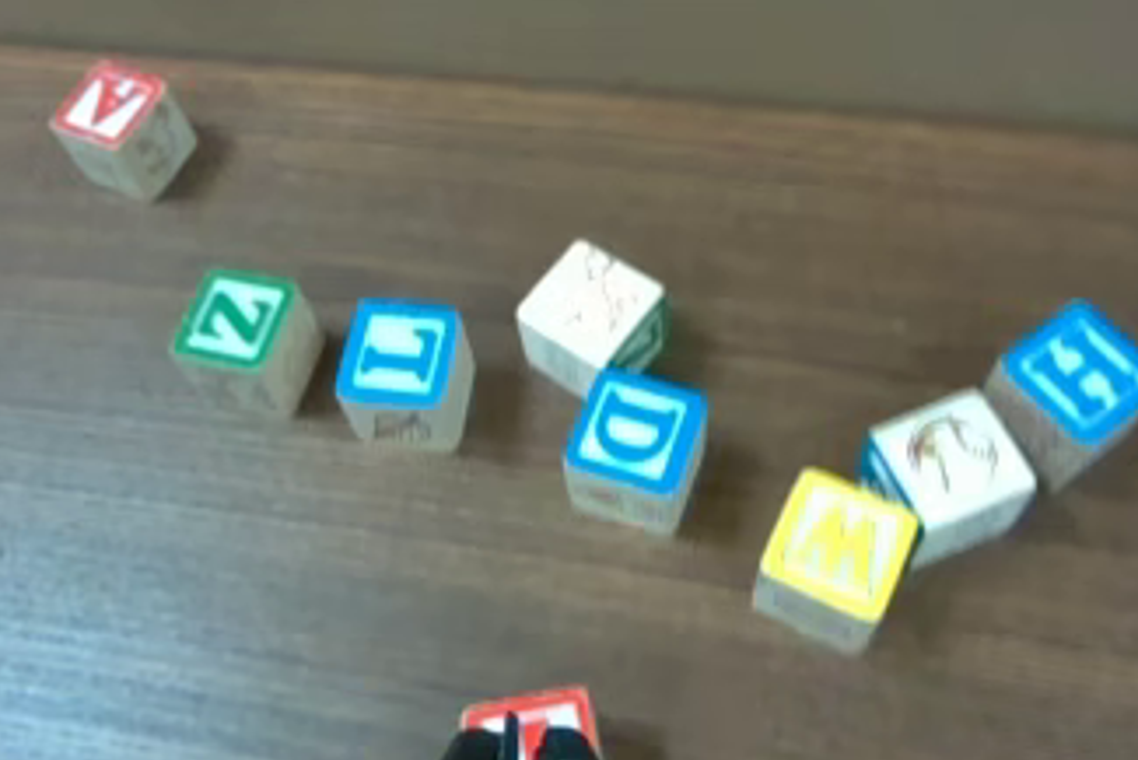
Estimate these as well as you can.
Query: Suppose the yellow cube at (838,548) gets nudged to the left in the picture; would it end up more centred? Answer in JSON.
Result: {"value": "yes"}
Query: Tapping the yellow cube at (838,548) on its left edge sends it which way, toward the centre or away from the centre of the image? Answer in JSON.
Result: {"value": "away from the centre"}
